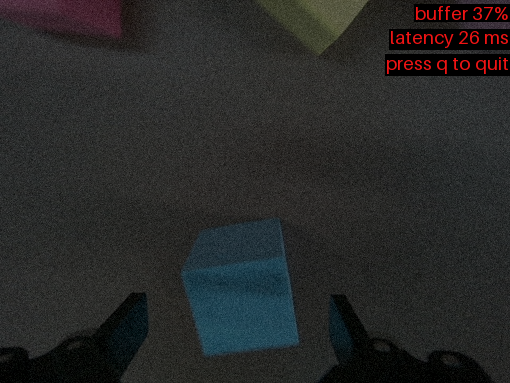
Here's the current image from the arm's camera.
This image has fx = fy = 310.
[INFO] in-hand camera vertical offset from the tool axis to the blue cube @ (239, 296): 0.003 metres up
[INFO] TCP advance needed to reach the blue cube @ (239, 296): 0.013 metres
